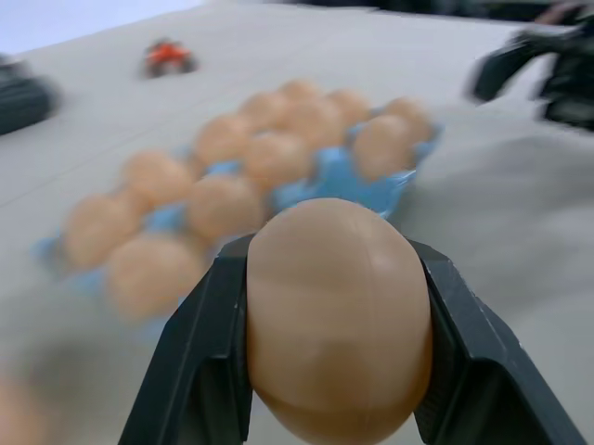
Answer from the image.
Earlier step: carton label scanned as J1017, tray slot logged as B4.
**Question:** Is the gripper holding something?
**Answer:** Yes, it is.

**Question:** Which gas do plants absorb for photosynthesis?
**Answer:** Carbon dioxide

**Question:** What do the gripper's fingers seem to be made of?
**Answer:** Black plastic or rubber

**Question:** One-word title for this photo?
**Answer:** Eggs

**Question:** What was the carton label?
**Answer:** J1017

**Question:** Which is farther from the spot the photo was taken from, point column 546, row 51 or point column 424, row 264?
**Answer:** point column 546, row 51

